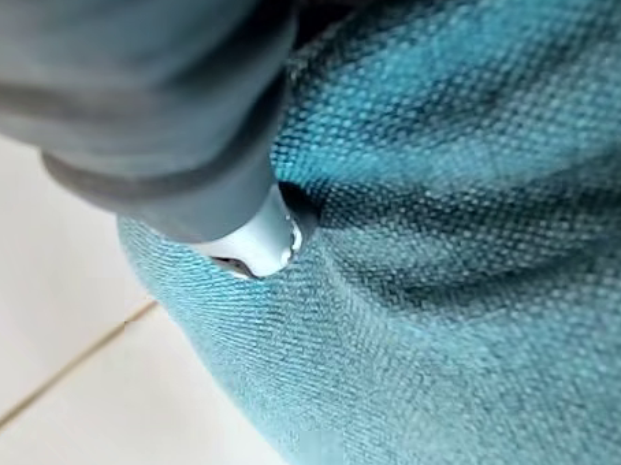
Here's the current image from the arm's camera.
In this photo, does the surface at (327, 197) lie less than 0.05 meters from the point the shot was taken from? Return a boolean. False
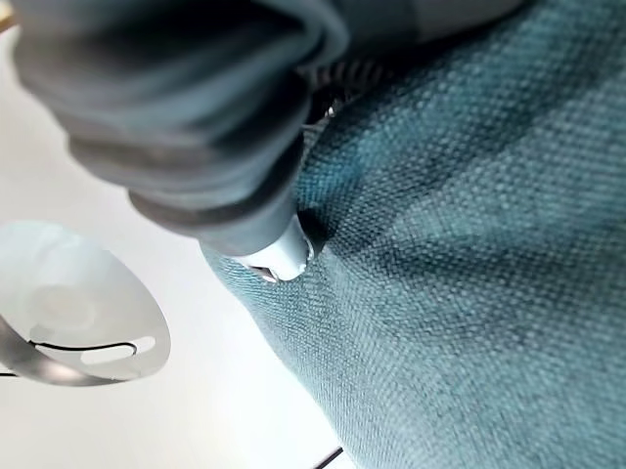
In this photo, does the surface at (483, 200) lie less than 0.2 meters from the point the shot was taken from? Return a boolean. True
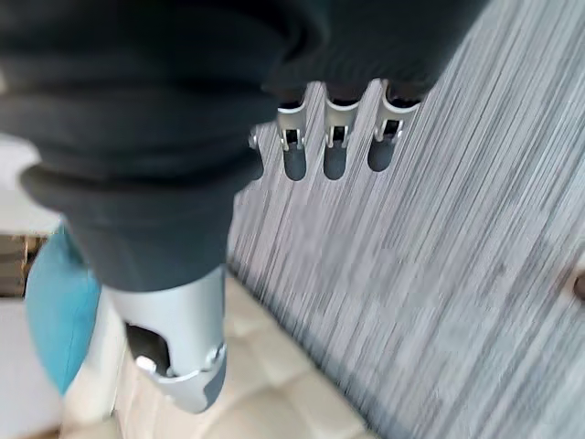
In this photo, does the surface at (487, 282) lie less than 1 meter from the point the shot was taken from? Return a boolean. True
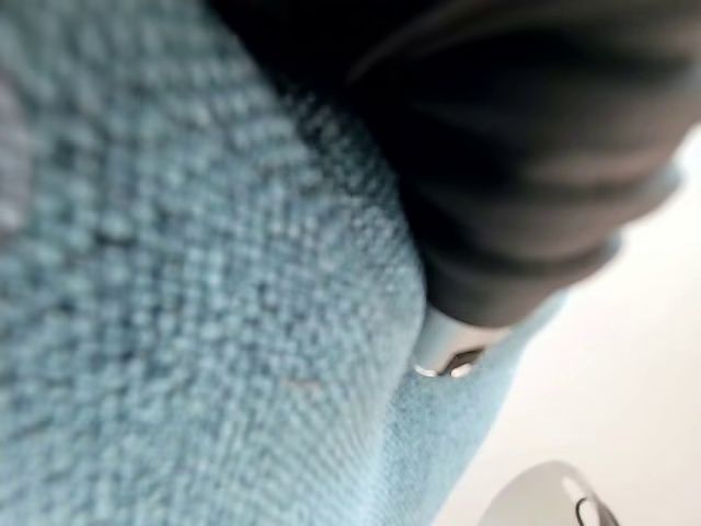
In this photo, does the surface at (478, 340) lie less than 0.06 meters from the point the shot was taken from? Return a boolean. False
